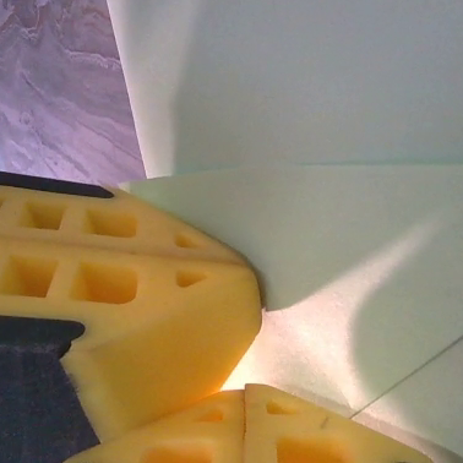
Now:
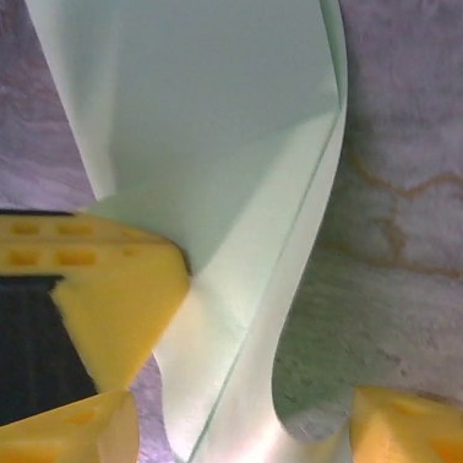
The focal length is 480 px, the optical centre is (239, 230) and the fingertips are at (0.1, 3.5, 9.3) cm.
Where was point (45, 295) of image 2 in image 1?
[53, 361]
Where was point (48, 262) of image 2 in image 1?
[65, 291]
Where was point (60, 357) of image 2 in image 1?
[69, 435]
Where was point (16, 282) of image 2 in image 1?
[10, 336]
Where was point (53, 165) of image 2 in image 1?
[95, 113]
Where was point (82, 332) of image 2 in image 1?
[103, 409]
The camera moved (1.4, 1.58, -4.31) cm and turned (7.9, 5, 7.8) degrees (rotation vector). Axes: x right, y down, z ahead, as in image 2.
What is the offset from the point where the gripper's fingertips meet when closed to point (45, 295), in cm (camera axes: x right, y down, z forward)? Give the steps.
In image 1: (53, 361)
Lens distortion: small
With the camera's turn undone = (53, 361) rotated by (-7.9, -5, -7.8) degrees = (18, 472)
Shift in y = 472 - 295 = 177 px
Pixels from centre = 472 - 230 = 242 px
Depth = (focal length · move down - pixels from centre · move ahead) / shift = (480 · 1.58 - 242 · (-4.31)) / 177 = (758.4 - (-1043.02)) / 177 = 1801.42 / 177 = 10.2 cm
Right of the camera = (x - centre x) · depth / focal length = (45 - 239) · 10.2 / 480 = -4.1 cm
Down from the camera = (y - centre y) · depth / focal length = (295 - 230) · 10.2 / 480 = 1.4 cm
From the fingertips = (right, down, depth) - fingertips = (-4.1, 1.4, 10.2) - (0.1, 3.5, 9.3) = (-4.2, -2.1, 0.9) cm
Between the fingers? no
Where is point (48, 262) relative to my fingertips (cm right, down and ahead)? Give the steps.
In image 1: (65, 291)
Lens distortion: small
With the camera's turn undone = (65, 291) rotated by (-7.9, -5, -7.8) degrees = (25, 391)
Shift in y = 391 - 262 = 129 px
Pixels from centre = 391 - 230 = 161 px
Depth = (focal length · move down - pixels from centre · move ahead) / shift = (480 · 1.58 - 161 · (-4.31)) / 129 = (758.4 - (-693.91)) / 129 = 1452.31 / 129 = 11.3 cm
Right of the camera = (x - centre x) · depth / focal length = (48 - 239) · 11.3 / 480 = -4.5 cm
Down from the camera = (y - centre y) · depth / focal length = (262 - 230) · 11.3 / 480 = 0.8 cm
From the fingertips = (right, down, depth) - fingertips = (-4.5, 0.8, 11.3) - (0.1, 3.5, 9.3) = (-4.6, -2.7, 2.0) cm
Between the fingers? no
